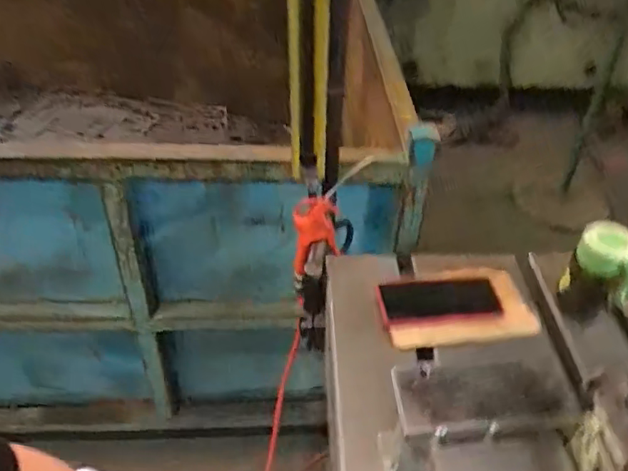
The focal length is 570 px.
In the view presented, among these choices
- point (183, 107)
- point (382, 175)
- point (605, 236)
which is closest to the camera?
point (605, 236)

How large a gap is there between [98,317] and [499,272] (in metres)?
0.93

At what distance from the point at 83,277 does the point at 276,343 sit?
1.676 feet

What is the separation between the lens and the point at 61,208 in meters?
1.17

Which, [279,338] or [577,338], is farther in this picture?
[279,338]

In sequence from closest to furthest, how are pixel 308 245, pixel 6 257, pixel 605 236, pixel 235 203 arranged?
pixel 605 236, pixel 308 245, pixel 235 203, pixel 6 257

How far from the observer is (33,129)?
1920 mm

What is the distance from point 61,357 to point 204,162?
72.9cm

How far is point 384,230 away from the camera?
3.842 ft

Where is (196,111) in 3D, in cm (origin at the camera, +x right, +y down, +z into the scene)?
(-42.3, -44.6, 206.4)

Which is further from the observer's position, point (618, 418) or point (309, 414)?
point (309, 414)

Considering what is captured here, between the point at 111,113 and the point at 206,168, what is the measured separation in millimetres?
1068

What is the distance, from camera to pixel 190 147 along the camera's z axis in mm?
1034

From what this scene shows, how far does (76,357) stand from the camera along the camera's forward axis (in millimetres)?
1443

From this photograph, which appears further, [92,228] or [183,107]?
[183,107]

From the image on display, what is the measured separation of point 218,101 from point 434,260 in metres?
1.39

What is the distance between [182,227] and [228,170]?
0.721ft

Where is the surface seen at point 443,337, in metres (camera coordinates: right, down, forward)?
(0.167, 0.132, 0.737)

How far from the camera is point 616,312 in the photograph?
0.75 meters

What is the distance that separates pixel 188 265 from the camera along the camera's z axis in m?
1.28

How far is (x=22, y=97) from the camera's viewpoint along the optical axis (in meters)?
2.00

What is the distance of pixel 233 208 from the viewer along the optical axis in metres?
1.16

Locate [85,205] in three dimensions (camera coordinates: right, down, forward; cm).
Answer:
(-45.3, -5.9, 113.5)
